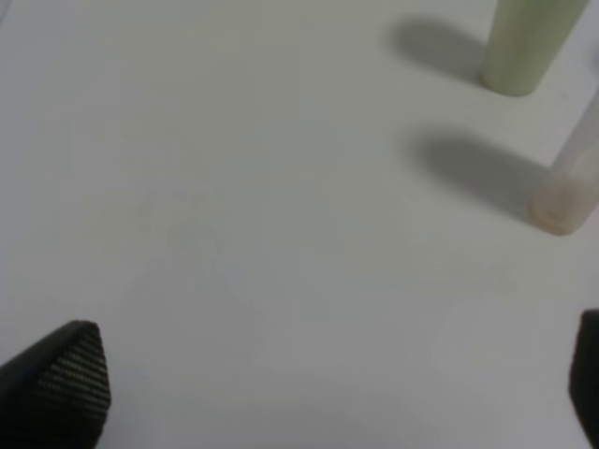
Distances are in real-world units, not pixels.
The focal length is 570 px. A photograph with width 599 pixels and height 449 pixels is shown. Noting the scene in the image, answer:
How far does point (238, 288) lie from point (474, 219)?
166 millimetres

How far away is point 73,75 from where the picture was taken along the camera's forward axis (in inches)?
18.78

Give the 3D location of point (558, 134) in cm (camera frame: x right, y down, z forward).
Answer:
(20.1, -6.7, 44.5)

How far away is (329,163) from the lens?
417 mm

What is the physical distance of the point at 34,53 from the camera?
1.623 ft

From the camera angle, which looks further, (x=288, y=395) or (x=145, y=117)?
(x=145, y=117)

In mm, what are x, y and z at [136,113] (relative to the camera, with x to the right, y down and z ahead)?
(-127, -84, 448)

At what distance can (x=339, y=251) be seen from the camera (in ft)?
1.20

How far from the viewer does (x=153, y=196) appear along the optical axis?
15.41 inches

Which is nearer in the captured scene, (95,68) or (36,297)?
(36,297)

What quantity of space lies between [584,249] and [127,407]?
11.59 inches

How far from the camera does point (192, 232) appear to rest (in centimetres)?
37.2

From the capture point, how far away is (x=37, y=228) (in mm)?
372

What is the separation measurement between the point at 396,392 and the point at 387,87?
0.27 m

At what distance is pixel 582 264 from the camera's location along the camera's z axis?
365mm

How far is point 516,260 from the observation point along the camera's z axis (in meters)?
0.36

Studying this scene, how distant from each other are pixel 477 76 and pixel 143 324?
343 millimetres

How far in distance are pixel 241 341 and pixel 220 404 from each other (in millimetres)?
37

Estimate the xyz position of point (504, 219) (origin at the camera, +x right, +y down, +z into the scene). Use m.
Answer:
(0.139, -0.001, 0.387)

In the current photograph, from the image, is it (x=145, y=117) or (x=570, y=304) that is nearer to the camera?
(x=570, y=304)

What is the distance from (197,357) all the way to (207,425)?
0.04 meters
